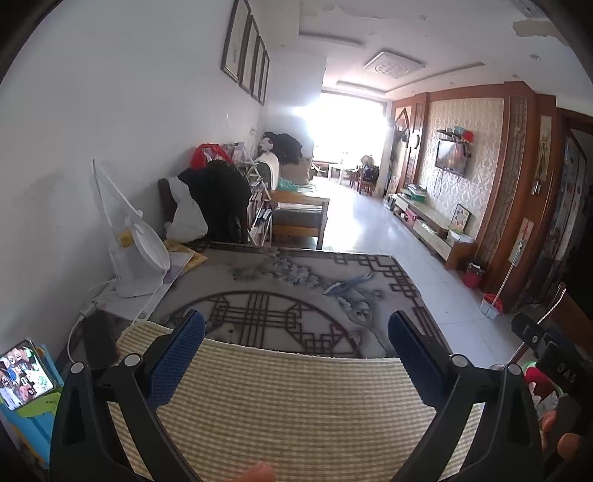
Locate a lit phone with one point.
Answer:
(23, 371)

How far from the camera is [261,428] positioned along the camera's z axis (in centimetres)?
26.3

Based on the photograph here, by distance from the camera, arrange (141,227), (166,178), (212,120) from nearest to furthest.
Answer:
(141,227) → (166,178) → (212,120)

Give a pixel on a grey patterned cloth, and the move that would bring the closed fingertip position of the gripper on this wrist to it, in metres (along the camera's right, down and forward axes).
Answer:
(289,281), offset (-0.019, 0.050, 0.482)

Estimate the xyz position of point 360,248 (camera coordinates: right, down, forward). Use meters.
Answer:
(0.732, -0.014, 2.524)

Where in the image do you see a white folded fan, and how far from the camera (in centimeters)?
[138, 255], 48.0 centimeters

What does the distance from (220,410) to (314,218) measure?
1975 millimetres

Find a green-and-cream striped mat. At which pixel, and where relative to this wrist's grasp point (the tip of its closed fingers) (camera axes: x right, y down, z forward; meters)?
(296, 408), offset (0.001, 0.219, 0.171)

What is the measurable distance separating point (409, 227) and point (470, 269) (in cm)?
141.9

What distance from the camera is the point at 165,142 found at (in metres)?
0.706

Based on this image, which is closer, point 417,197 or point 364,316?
point 364,316

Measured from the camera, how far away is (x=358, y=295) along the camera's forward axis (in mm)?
580

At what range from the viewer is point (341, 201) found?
4182mm

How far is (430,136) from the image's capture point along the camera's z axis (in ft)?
9.976

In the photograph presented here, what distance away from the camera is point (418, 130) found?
129.67 inches

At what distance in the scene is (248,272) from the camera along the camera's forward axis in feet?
2.065

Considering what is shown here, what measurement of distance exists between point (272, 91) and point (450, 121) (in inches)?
107.56

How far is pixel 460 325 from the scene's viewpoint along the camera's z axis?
1.454m

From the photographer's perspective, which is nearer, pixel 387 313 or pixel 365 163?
pixel 387 313

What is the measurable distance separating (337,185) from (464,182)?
10.579ft

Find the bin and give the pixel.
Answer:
(537,374)

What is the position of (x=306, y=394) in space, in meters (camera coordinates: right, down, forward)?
(0.017, 0.242, 0.326)
